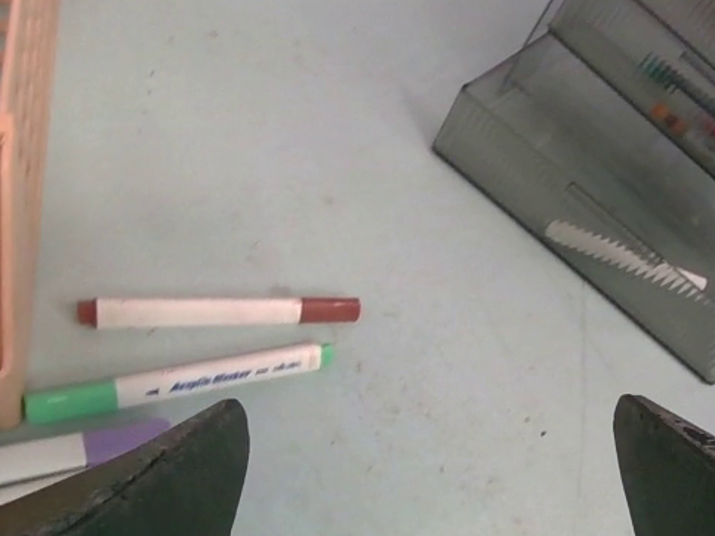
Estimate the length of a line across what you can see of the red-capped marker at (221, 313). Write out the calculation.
Real size ≈ 12.2 cm
Endpoints: (77, 313), (360, 313)
Size in the image = 360 − 77 = 283 px
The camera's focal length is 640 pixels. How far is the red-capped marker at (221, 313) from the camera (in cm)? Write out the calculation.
Distance from the camera = focal length × real size / size in the image = 640 × 12.2 / 283 = 27.6 cm
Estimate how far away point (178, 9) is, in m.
0.383
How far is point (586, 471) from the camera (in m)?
0.333
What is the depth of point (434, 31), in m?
0.490
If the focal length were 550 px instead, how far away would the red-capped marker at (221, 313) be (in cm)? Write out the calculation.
Distance from the camera = focal length × real size / size in the image = 550 × 12.2 / 283 = 23.7 cm
